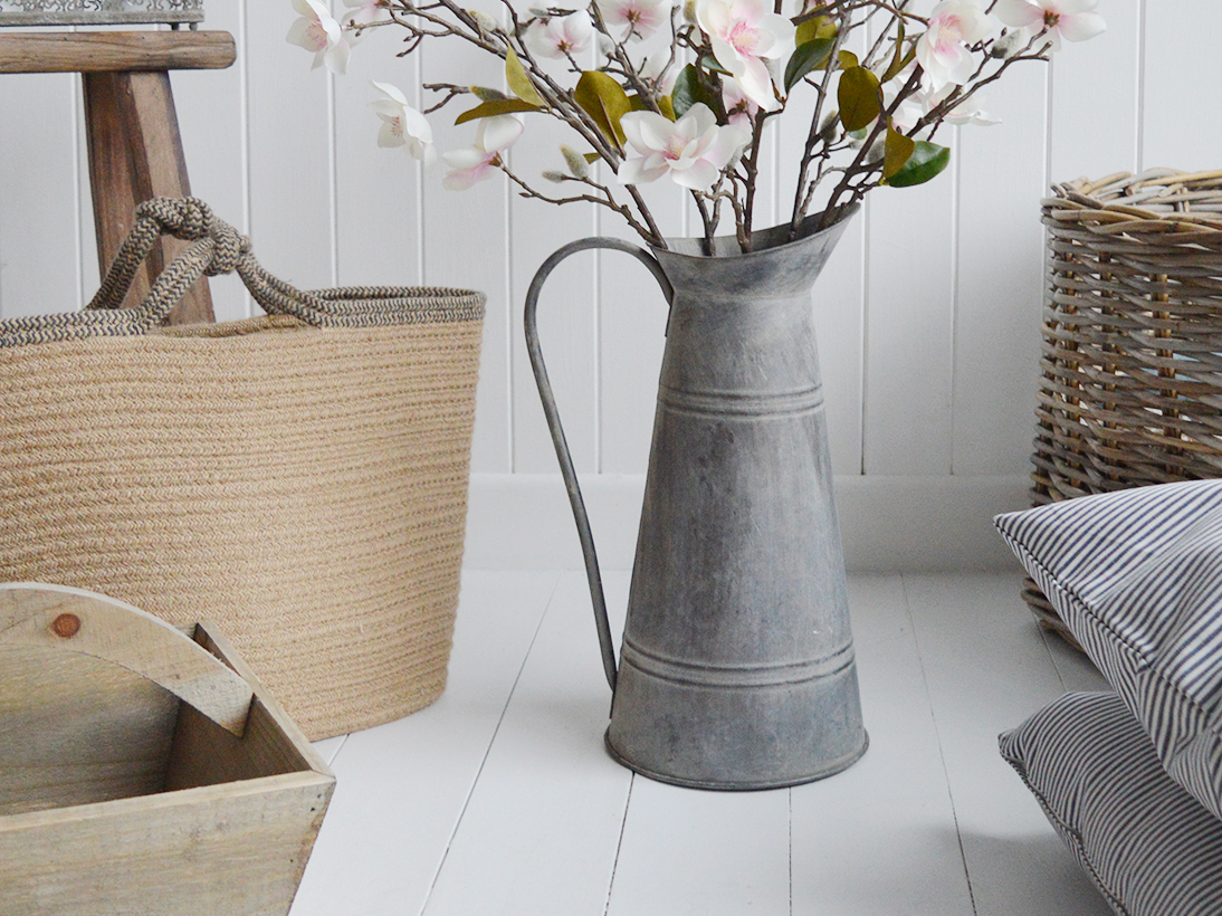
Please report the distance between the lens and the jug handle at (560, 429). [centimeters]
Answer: 149.7 cm
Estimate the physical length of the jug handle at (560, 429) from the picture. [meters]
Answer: 0.316 m
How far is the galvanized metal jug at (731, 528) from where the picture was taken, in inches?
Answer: 57.0 in
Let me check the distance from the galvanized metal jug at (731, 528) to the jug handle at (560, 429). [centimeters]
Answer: 14.5 cm
